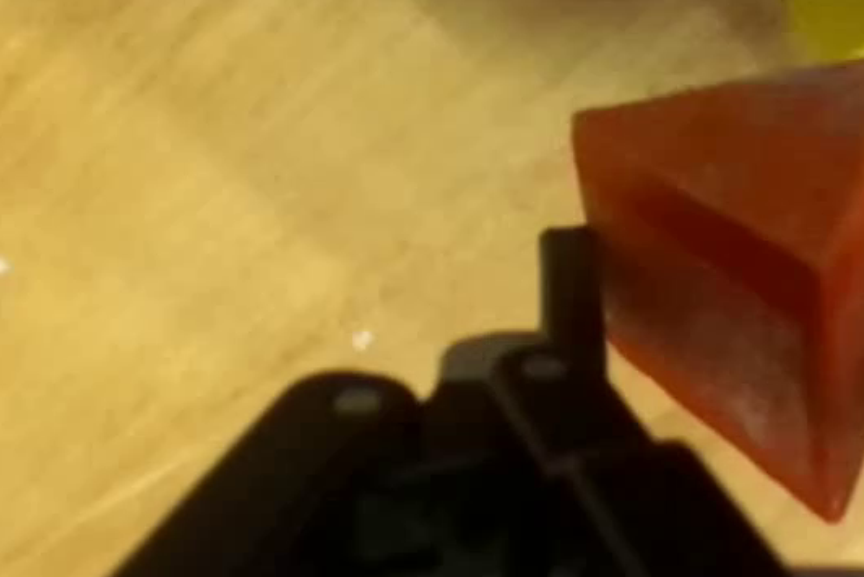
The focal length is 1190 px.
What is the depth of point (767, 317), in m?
0.137
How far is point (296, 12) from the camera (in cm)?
21.8
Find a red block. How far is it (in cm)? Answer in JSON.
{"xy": [731, 241], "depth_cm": 13.6}
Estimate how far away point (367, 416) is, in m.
0.113
